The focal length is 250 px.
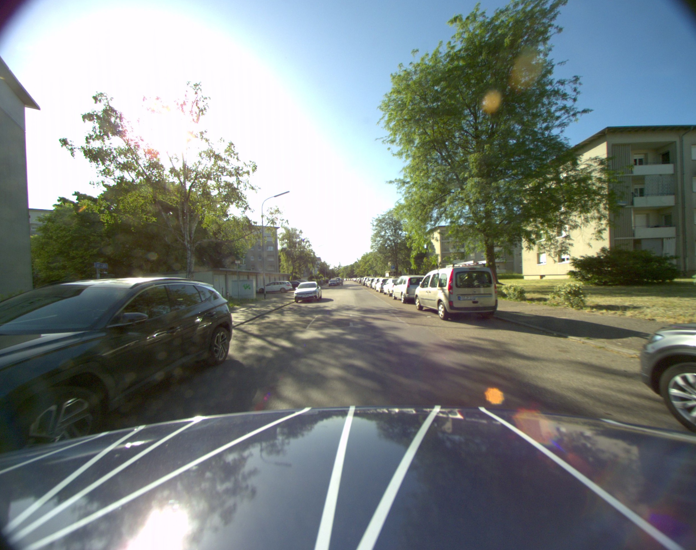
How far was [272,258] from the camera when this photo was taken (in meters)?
69.6

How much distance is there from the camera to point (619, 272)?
16275mm

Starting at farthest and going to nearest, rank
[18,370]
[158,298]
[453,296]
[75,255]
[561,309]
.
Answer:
1. [75,255]
2. [561,309]
3. [453,296]
4. [158,298]
5. [18,370]

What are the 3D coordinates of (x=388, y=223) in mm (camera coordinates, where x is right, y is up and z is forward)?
(9807, 12377, 61123)

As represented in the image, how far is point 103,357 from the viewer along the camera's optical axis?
8.67ft

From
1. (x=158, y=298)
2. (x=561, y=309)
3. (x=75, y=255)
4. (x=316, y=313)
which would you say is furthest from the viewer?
(x=75, y=255)

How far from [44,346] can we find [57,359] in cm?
34

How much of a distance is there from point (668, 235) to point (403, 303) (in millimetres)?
26292

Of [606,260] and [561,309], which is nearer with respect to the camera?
[561,309]

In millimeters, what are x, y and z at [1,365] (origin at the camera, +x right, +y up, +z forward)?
(-2829, -742, 2101)

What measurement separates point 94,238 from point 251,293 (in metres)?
23.7

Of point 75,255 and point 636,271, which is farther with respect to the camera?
point 75,255

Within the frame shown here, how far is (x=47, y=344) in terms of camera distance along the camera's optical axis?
2.45m

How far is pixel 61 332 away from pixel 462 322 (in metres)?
9.24

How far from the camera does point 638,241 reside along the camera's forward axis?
74.6ft

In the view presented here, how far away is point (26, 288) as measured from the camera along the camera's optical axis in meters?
19.2

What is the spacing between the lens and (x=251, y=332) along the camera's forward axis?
27.4 feet

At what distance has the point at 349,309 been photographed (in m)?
12.9

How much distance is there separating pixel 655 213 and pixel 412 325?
102 ft

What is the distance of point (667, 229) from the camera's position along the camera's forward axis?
70.5 ft

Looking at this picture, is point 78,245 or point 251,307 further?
point 78,245

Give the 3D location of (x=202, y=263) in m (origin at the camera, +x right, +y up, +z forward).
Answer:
(-20.01, 1.59, 35.29)

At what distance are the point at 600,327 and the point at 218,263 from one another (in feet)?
161
